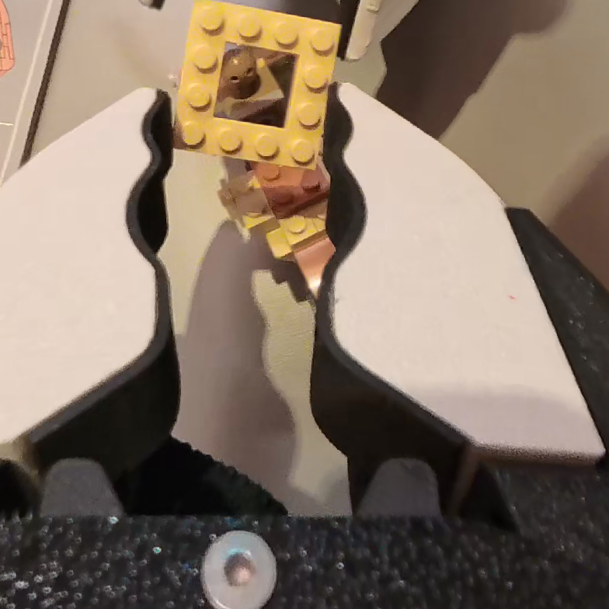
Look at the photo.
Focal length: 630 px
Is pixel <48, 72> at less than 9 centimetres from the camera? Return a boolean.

false

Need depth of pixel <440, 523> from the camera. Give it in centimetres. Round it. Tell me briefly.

I'd estimate 6 centimetres.

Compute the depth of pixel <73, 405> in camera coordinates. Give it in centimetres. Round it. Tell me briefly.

Estimated at 7 centimetres.

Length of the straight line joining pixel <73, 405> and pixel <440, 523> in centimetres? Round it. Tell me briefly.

approx 4 centimetres

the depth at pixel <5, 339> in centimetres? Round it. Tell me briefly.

About 7 centimetres.

